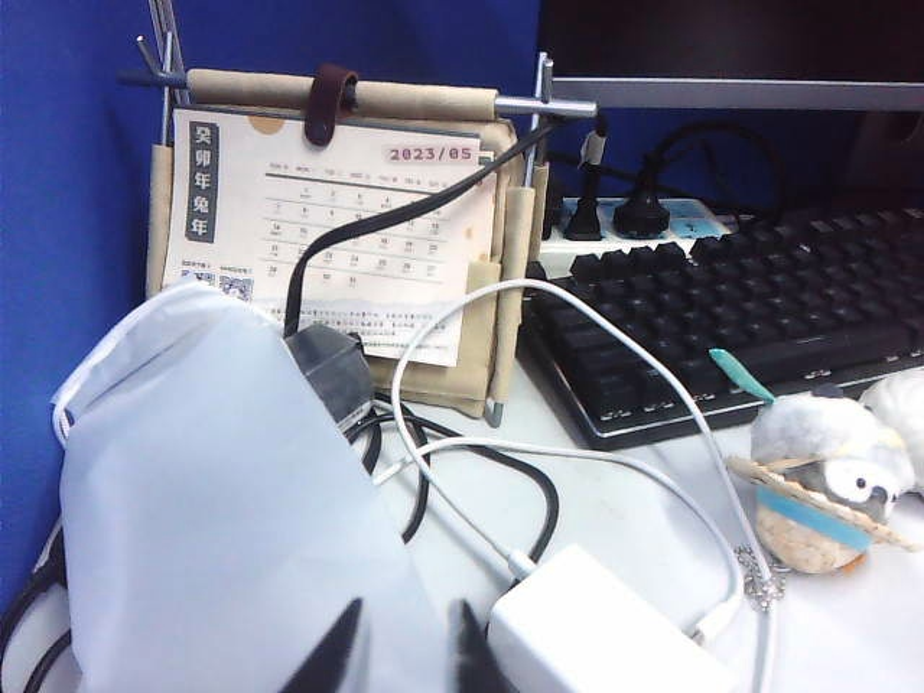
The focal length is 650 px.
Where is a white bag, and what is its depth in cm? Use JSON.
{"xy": [225, 520], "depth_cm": 21.1}
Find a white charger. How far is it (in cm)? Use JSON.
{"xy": [569, 631], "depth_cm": 20.8}
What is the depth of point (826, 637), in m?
0.25
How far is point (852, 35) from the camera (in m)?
0.37
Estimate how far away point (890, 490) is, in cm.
24.8
